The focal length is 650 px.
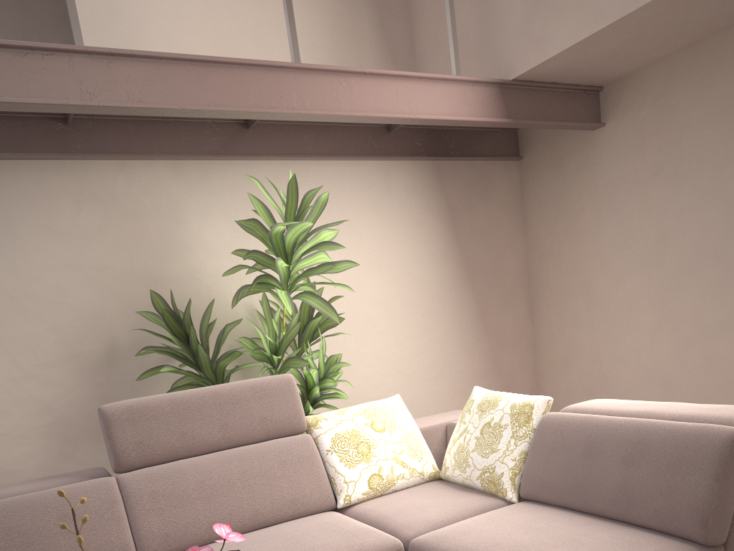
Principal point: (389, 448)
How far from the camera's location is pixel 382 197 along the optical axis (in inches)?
153

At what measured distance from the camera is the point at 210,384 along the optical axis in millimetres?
3104

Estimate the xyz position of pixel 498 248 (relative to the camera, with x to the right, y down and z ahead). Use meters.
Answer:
(0.73, -1.34, 4.36)

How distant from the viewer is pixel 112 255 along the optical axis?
3168 mm

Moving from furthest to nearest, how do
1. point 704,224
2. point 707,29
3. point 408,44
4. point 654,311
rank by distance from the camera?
point 408,44
point 654,311
point 704,224
point 707,29

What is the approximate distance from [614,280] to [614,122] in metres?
0.87

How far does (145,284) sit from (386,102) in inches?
57.6

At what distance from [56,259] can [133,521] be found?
150 centimetres

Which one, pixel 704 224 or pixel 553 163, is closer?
pixel 704 224

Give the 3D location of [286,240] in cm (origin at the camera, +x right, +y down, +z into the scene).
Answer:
(-46, -93, 289)

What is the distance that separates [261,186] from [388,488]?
1472 millimetres

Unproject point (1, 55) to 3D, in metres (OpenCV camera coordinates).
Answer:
(-1.36, -1.38, 2.28)

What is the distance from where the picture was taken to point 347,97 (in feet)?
9.67

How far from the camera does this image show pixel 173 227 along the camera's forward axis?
3295 millimetres

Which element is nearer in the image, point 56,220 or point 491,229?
point 56,220

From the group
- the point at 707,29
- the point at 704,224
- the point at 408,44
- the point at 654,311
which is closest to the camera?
the point at 707,29

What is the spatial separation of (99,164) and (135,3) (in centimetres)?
84

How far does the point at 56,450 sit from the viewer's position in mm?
3137

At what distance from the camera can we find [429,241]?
4074mm

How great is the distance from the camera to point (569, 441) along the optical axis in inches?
91.1

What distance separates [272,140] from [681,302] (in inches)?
94.0

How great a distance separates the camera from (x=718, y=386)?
3478 millimetres

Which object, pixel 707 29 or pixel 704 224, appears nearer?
pixel 707 29
